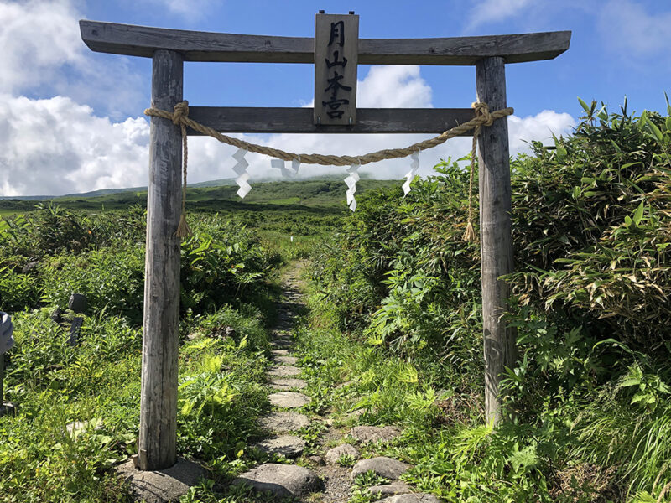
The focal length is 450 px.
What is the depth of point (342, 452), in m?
4.141
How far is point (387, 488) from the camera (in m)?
3.531
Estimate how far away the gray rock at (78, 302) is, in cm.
689.5
